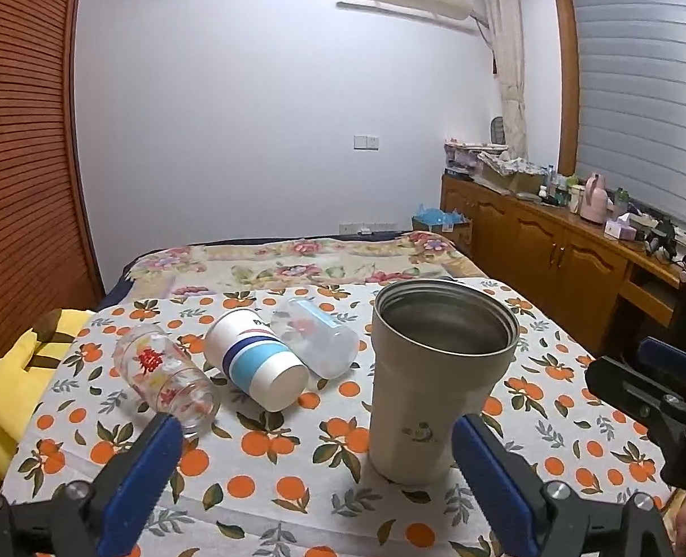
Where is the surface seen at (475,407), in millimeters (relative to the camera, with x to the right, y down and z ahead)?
(78, 73, 182)

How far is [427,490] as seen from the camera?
0.710 ft

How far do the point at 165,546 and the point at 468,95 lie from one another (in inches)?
108.42

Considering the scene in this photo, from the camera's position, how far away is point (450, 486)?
0.220 meters

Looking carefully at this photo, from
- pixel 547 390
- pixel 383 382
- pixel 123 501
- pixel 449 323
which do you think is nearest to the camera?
pixel 123 501

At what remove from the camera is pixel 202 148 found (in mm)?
1908

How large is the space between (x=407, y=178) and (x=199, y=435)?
2.333 metres

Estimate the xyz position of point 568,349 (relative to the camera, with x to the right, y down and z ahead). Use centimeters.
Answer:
(31.1, 8.6, 39.4)

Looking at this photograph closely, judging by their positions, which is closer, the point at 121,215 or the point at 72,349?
the point at 72,349

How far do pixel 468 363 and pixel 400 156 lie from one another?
7.578 ft

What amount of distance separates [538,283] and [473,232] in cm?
62.6

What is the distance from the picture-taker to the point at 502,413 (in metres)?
0.291

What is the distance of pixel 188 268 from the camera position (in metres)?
1.192

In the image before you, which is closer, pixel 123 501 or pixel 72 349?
pixel 123 501

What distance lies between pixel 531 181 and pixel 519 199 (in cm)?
17.1

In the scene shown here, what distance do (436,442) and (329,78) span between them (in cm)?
222.3

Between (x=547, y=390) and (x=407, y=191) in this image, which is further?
(x=407, y=191)

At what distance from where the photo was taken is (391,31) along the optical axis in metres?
1.880

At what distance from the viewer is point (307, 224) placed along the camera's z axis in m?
2.302

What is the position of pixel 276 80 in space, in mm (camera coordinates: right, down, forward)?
(-380, -1232, 1858)

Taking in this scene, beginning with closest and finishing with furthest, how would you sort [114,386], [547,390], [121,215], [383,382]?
[383,382] → [114,386] → [547,390] → [121,215]

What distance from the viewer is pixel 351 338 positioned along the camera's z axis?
32.9 centimetres

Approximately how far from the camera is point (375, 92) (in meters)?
2.041
